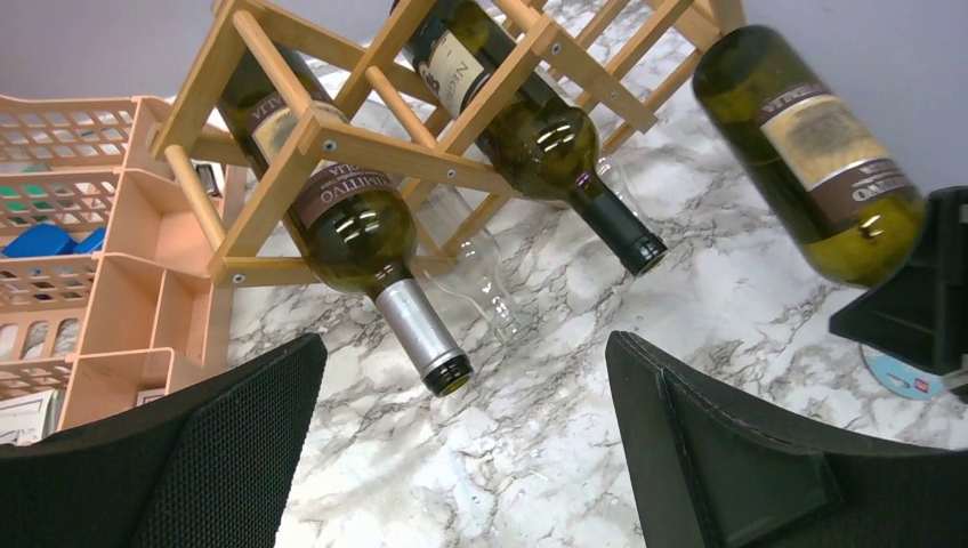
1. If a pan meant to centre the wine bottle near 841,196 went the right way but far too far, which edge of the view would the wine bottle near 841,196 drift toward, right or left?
left
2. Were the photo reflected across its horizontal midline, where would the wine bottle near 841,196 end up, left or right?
right
